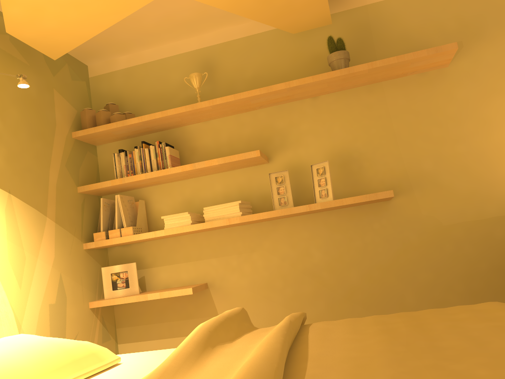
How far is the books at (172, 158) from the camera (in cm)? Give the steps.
Edge pixels: (168, 146), (171, 167)
Actual size ≈ 15.2 cm
Apparent size = √((171 - 168)² + (167 - 146)²) = 21 px
Focal length ≈ 440 px
Distance from the camera = focal length · actual size / apparent size = 440 · 15.2 / 21 = 318.5 cm
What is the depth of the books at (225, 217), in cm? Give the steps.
Edge pixels: (205, 220), (251, 212)
Actual size ≈ 31.6 cm
Apparent size = √((251 - 205)² + (220 - 212)²) = 47 px
Distance from the camera = focal length · actual size / apparent size = 440 · 31.6 / 47 = 295.8 cm
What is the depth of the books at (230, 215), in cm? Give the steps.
Edge pixels: (204, 217), (252, 213)
Actual size ≈ 32.5 cm
Apparent size = √((252 - 204)² + (217 - 213)²) = 48 px
Distance from the camera = focal length · actual size / apparent size = 440 · 32.5 / 48 = 297.9 cm
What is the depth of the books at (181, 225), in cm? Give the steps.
Edge pixels: (164, 228), (201, 222)
Actual size ≈ 25.9 cm
Apparent size = √((201 - 164)² + (228 - 222)²) = 37 px
Distance from the camera = focal length · actual size / apparent size = 440 · 25.9 / 37 = 308.0 cm
